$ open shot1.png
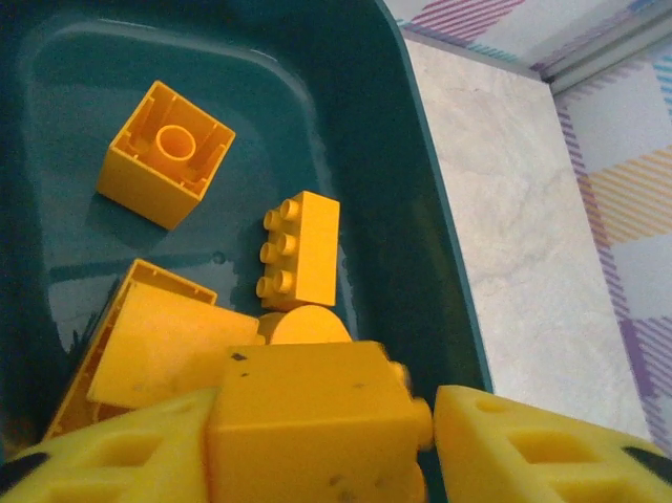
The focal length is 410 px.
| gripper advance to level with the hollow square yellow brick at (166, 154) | 69 mm |
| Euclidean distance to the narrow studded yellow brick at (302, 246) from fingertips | 88 mm |
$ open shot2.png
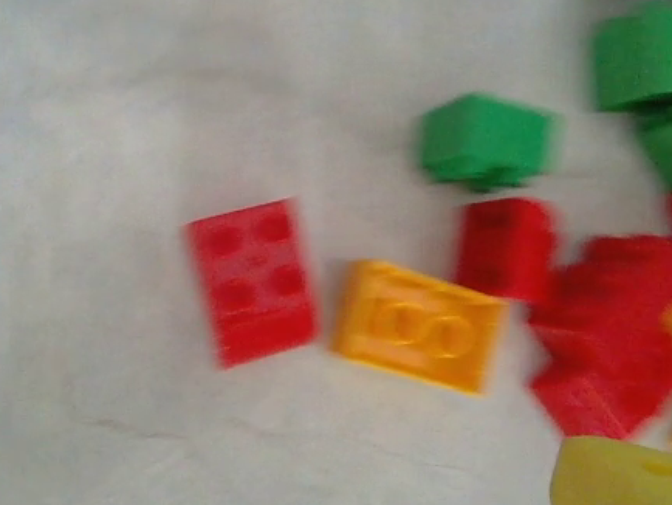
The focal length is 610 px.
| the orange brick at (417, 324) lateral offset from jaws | right: 47 mm |
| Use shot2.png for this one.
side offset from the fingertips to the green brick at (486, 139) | right: 67 mm |
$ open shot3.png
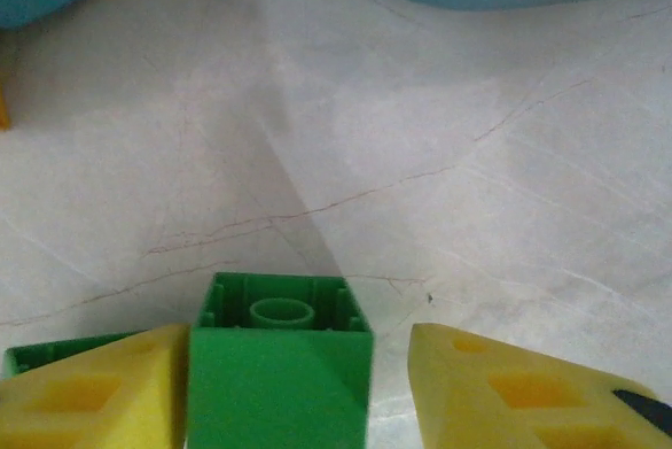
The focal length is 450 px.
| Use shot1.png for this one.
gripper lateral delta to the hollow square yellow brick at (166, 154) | left: 55 mm |
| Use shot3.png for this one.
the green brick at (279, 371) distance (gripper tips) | 17 mm |
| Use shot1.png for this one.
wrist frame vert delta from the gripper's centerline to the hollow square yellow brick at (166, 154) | up: 42 mm |
